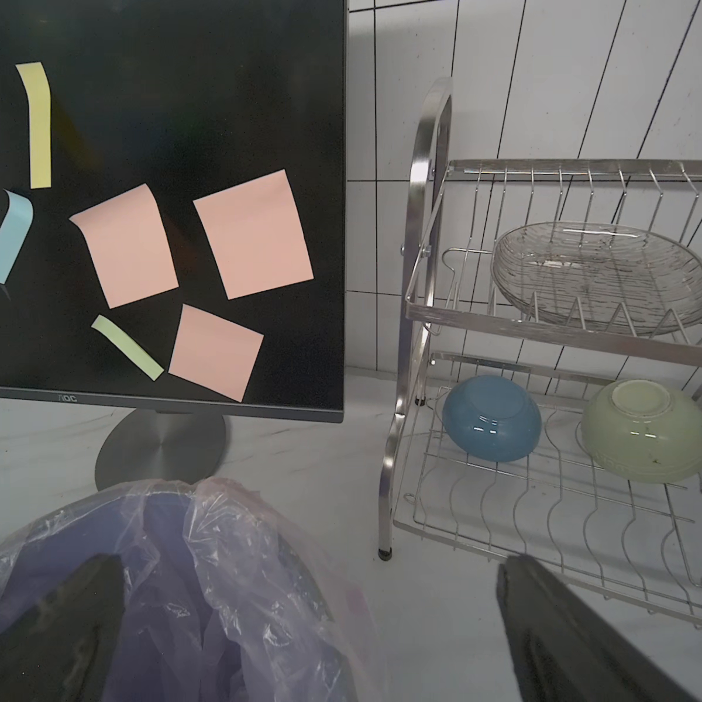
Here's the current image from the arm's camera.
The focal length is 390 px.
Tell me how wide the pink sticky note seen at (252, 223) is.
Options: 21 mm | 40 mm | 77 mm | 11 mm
77 mm
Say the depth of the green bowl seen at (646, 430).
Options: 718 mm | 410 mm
410 mm
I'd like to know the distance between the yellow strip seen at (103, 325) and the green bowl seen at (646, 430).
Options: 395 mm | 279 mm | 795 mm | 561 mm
561 mm
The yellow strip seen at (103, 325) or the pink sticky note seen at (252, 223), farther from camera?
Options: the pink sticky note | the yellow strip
the yellow strip
